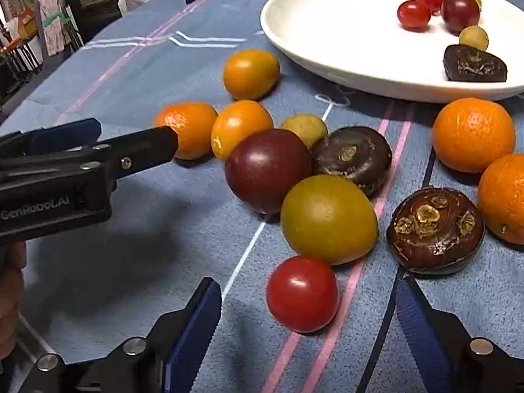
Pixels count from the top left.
<question>Ignore everything else; how wide is the red cherry tomato at pixel (x=303, y=294) (cm)? Digits only.</question>
<answer>3</answer>
<question>Which one is deeper in the image, the dish at pixel (x=308, y=16) or the red cherry tomato at pixel (x=303, y=294)?</question>
<answer>dish</answer>
<question>Where along the depth axis is the greenish plum at pixel (x=329, y=219), counting from the camera (cm)? Digits only.</question>
<answer>12</answer>
